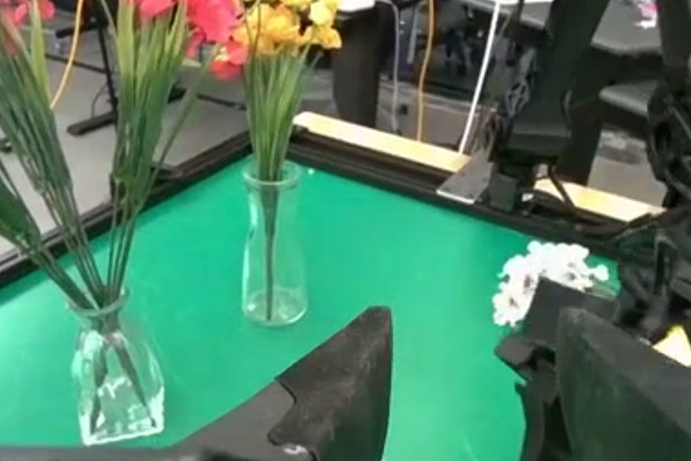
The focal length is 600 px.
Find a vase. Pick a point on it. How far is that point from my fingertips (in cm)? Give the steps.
Where the fingertips would meet: at (458, 339), depth ≈ 11.0 cm
Vase: at (275, 295), depth ≈ 52.6 cm
Forward = object depth - fingertip depth = 52.6 - 11.0 = 41.6 cm
Right of the fingertips ≈ -12.4 cm
Down from the fingertips ≈ 3.4 cm
Straight-line distance = √(forward² + right² + down²) = √(41.6² + (-12.4)² + 3.4²) = 43.5 cm
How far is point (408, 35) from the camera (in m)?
2.938
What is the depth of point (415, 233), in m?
0.691
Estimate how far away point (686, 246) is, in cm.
28.1
